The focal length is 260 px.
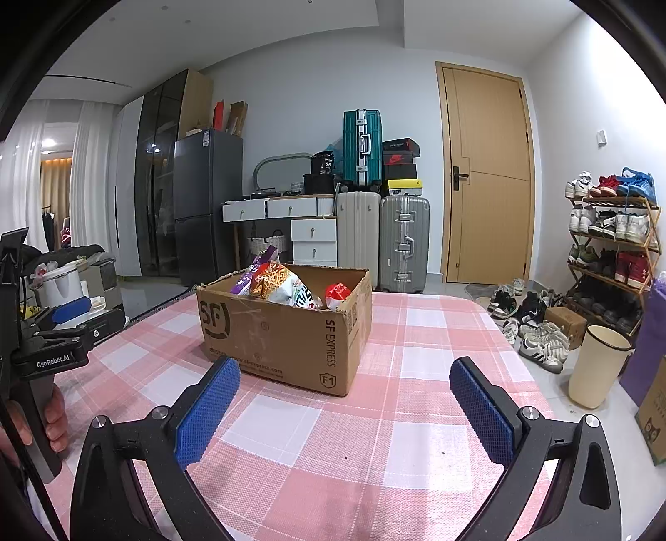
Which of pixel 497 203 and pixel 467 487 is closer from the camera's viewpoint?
pixel 467 487

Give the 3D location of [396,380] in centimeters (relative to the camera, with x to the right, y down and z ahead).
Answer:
(7.4, 13.2, 33.1)

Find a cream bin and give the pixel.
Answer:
(595, 366)

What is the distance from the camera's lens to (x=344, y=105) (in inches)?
87.04

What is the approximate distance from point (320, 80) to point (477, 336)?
117.36 inches

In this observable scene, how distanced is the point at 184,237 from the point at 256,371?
2.664 meters

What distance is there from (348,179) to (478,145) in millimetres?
1507

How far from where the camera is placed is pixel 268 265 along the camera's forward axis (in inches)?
13.23

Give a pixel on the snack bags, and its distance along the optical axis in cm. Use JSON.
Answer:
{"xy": [287, 287], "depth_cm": 31.4}

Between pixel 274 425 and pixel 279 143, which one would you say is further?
pixel 279 143

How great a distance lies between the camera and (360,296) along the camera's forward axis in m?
0.330

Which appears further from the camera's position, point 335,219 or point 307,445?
point 335,219

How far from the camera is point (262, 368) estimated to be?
32.1 cm

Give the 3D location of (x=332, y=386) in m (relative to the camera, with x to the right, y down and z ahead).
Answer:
(-0.013, 0.125, 0.298)

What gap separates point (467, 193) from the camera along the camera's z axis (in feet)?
7.494

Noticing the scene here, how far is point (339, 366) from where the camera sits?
287 mm

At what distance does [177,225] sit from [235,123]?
1340 mm

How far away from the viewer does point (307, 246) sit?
217.3 cm

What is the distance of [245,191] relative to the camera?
259.0cm

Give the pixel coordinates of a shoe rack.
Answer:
(612,258)

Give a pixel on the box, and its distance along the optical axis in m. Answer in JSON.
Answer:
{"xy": [287, 329], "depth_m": 0.289}
